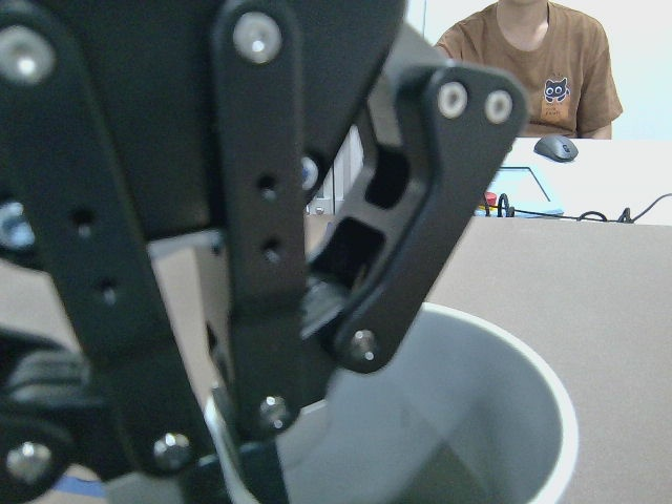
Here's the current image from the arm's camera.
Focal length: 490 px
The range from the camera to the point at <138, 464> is 84 mm.
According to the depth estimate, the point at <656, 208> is 835 mm from the camera.
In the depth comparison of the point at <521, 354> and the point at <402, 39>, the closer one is the point at <402, 39>.
